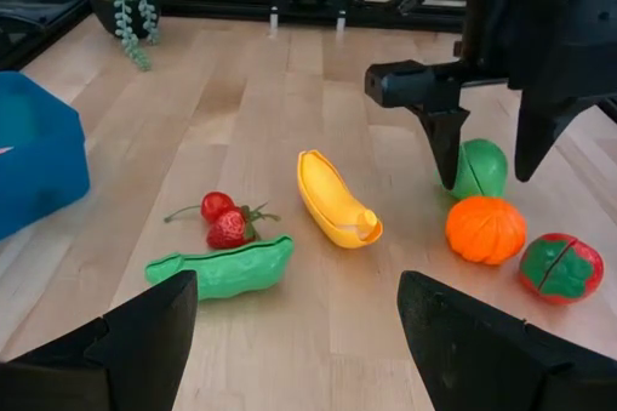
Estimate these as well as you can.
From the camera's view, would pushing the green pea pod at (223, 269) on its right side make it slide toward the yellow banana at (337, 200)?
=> no
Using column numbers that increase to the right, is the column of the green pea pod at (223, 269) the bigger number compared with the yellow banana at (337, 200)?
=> no
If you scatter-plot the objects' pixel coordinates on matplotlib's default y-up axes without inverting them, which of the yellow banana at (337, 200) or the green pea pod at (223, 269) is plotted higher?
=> the green pea pod
